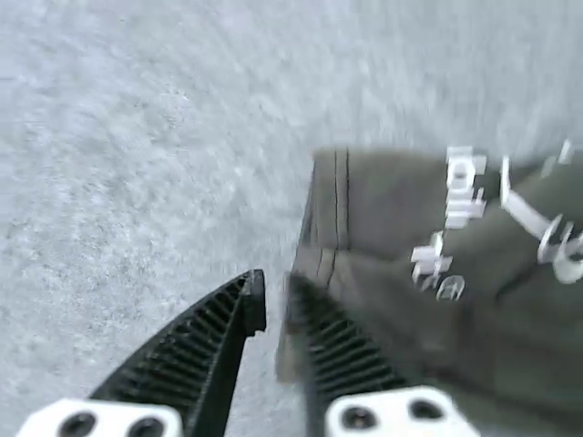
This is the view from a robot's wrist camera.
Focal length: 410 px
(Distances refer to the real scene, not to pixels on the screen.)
Distance between the point at (101, 201) and the point at (148, 139) please 2.1 inches
what is distance between the point at (52, 247) and the point at (552, 135) 12.4 inches
Compute the depth of the point at (101, 201) in camera coordinates. 11.0 inches
How much distance separates the camera from the point at (148, 139)? 10.9 inches
Estimate the distance between the camera and the point at (552, 135). 8.9 inches
